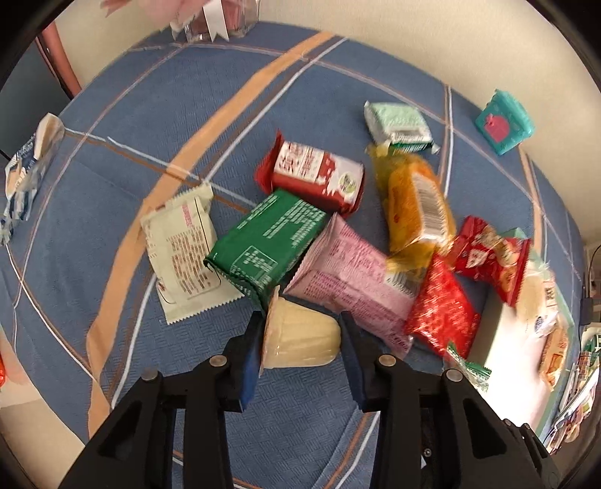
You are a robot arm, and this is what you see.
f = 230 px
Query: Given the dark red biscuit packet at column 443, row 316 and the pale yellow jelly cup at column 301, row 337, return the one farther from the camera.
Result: The more distant is the dark red biscuit packet.
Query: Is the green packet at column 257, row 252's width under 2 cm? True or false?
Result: false
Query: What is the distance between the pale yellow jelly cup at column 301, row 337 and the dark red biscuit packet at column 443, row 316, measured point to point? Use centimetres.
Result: Approximately 10.0 cm.
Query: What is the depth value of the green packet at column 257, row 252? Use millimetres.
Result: The camera is 130 mm from the green packet at column 257, row 252.
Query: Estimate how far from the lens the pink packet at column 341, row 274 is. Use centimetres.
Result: About 13.3 cm from the camera.
